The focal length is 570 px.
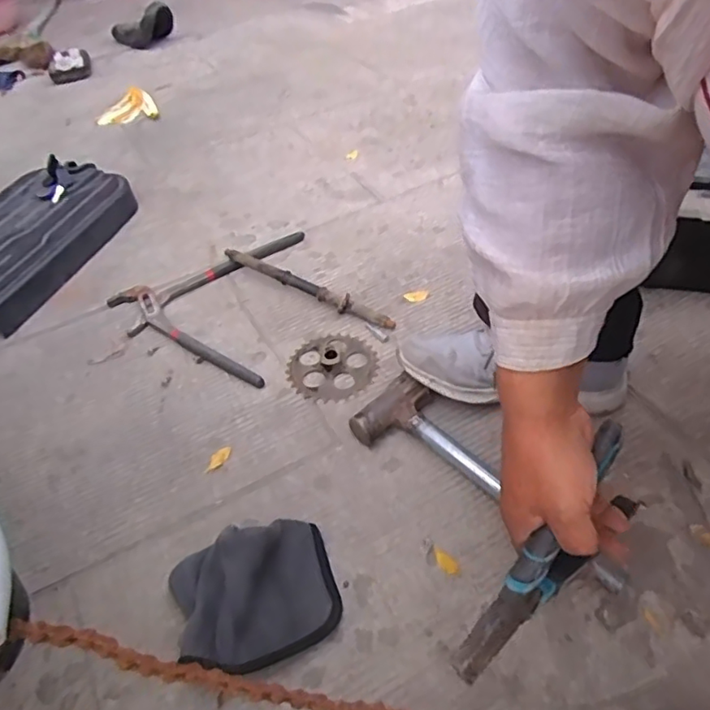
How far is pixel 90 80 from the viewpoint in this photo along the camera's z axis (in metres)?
1.400

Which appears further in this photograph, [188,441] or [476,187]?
[188,441]

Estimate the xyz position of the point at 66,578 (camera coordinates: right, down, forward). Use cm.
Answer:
(-26.5, 20.5, 52.7)

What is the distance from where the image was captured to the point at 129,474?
2.011 ft

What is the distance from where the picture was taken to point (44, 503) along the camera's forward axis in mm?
589

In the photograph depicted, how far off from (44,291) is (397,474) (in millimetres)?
601

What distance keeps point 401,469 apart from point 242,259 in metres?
0.420

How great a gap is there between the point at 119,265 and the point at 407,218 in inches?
17.92

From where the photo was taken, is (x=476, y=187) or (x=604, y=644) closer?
(x=476, y=187)

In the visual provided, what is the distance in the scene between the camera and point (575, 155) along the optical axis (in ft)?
1.025

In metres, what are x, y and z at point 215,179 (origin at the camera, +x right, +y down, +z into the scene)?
(-0.248, -0.313, 1.024)

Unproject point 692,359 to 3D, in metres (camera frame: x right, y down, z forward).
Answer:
(0.387, 0.005, 0.659)

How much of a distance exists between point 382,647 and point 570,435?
253mm

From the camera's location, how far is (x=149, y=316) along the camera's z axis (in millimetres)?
788

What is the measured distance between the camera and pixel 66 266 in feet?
2.880

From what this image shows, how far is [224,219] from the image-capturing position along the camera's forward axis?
95.2 centimetres

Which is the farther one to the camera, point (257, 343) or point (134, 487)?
point (257, 343)

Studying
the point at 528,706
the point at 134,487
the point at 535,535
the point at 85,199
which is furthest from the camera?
the point at 85,199

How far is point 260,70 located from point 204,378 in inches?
40.91

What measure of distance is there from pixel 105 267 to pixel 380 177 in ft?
1.603

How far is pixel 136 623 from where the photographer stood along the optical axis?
1.666 feet

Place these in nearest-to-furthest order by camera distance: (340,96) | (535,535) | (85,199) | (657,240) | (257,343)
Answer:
(657,240)
(535,535)
(257,343)
(85,199)
(340,96)

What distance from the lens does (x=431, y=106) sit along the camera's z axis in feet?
4.025
